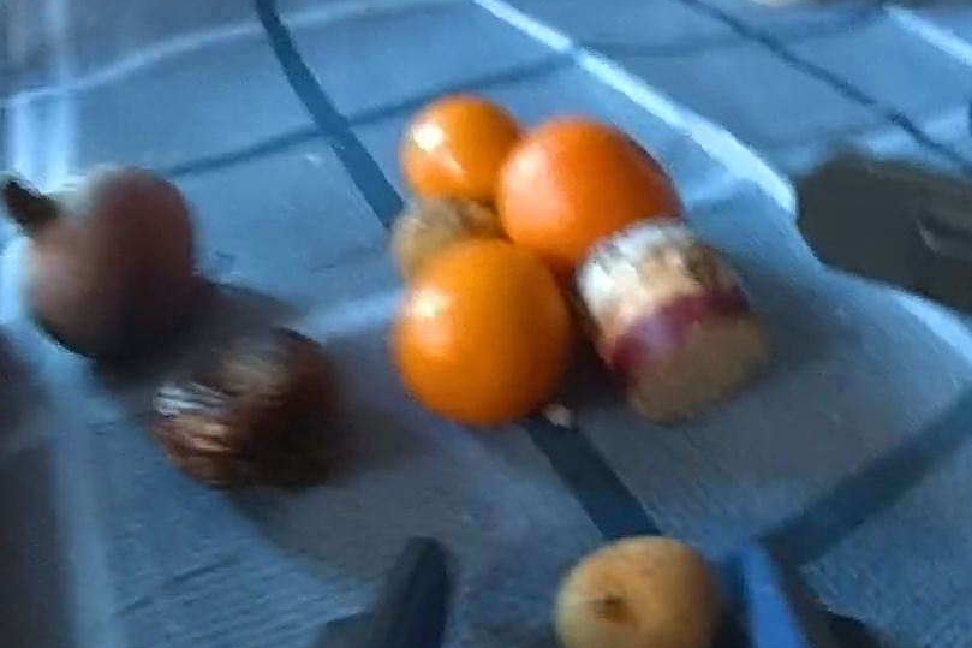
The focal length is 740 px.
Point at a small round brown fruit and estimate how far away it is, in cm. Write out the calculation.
Pixel: (638, 611)
Edge pixels: (556, 619), (720, 607)
Size in pixels = sqrt((720 - 556)**2 + (619 - 607)**2) = 164 px
Physical size ~ 2.6 cm
Distance from the camera = focal length * physical size / size in pixels = 740 * 2.6 / 164 = 11.7 cm
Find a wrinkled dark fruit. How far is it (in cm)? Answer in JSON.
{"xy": [257, 416], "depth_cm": 12.7}
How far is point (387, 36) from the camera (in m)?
0.294
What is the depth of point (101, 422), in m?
0.143
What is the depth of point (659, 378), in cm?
14.3
